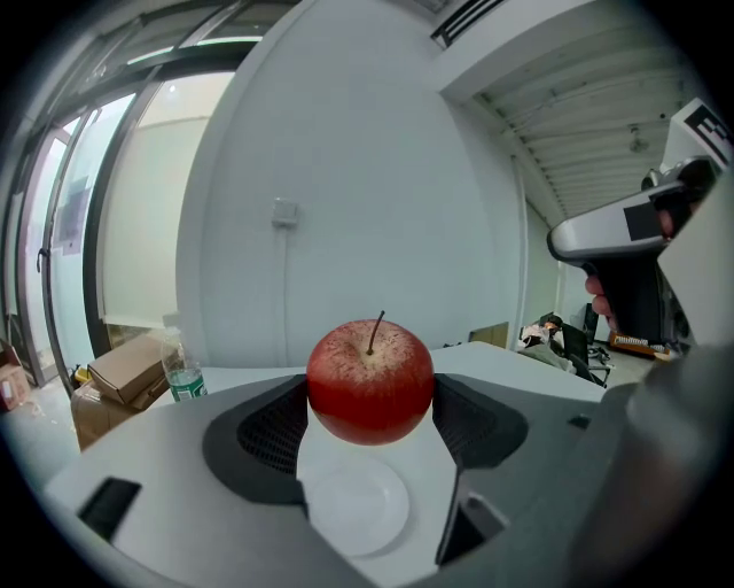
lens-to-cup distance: No cup in view
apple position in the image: (369, 383)
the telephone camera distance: Not in the image
